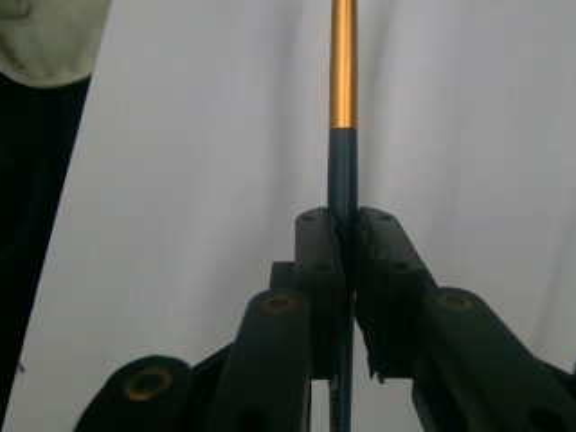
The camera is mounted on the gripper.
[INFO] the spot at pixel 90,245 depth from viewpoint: 0.149 m
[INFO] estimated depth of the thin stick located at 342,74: 0.091 m
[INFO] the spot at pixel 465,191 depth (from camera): 0.135 m
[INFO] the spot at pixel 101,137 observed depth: 0.147 m
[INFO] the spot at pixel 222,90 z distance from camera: 0.143 m
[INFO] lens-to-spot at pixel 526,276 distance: 0.134 m
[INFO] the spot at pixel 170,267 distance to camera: 0.146 m
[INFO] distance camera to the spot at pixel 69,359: 0.151 m
